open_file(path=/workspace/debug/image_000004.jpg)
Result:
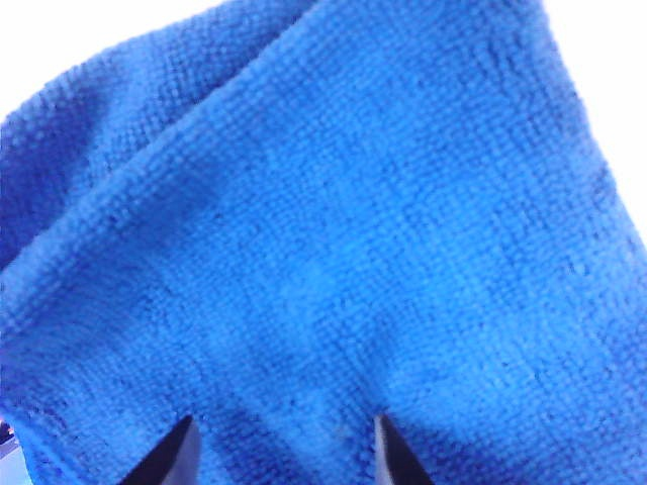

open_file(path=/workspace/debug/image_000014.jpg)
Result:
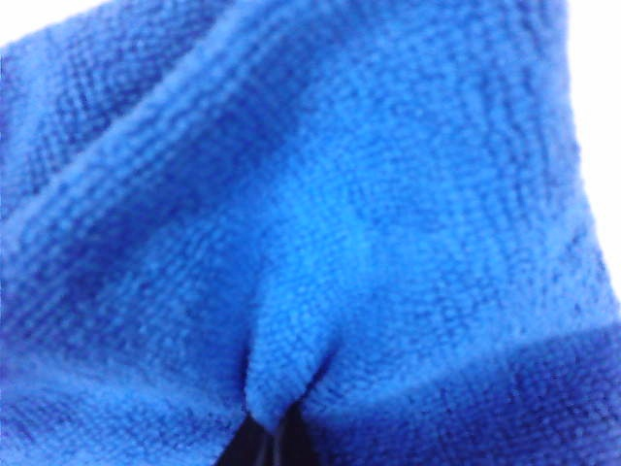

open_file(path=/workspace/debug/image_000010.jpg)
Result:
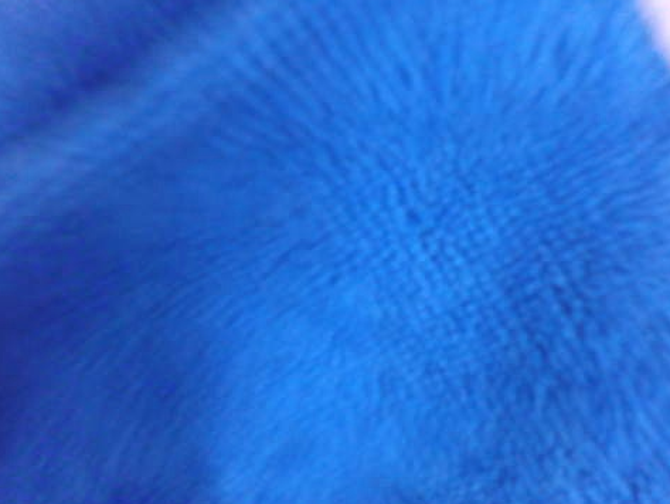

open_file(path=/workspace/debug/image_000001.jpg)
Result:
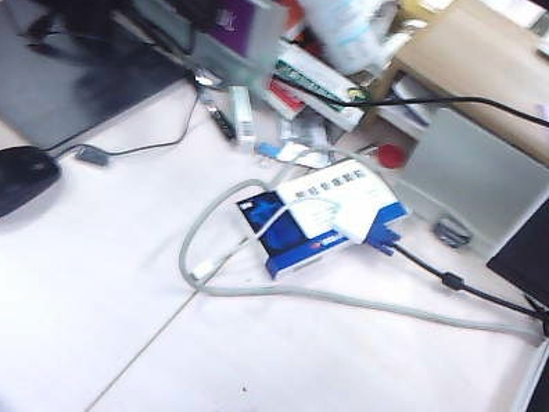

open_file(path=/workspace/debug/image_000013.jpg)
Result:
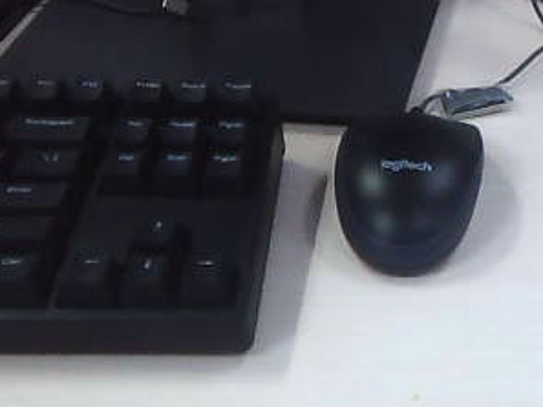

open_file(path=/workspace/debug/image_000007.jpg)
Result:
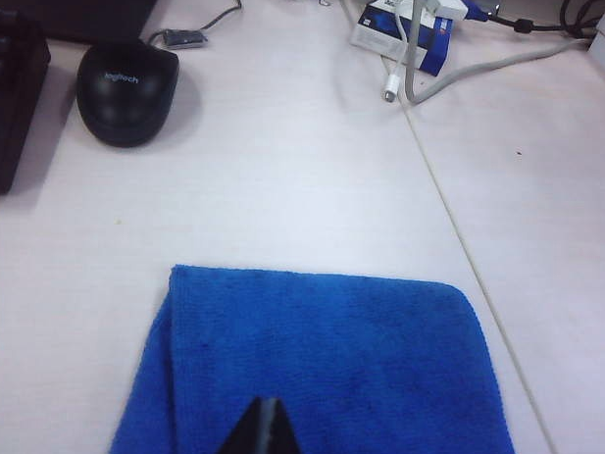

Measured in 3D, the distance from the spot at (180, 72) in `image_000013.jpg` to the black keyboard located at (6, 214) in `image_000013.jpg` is 17.3 cm.
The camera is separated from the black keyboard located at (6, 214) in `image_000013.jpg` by 31.7 cm.
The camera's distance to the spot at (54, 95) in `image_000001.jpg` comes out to 76.1 cm.
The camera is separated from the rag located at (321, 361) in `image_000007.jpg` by 20.9 cm.
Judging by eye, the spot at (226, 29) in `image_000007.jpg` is 42.6 cm from the camera.
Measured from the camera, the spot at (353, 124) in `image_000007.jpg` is 37.3 cm away.
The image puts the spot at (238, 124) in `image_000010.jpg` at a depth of 11.2 cm.
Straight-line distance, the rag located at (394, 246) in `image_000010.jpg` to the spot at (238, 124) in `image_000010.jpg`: 3.4 cm.
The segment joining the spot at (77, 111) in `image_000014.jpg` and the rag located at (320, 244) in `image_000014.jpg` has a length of 4.8 cm.
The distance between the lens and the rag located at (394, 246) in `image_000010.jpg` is 11.5 cm.
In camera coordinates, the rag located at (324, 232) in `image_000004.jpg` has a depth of 10.2 cm.
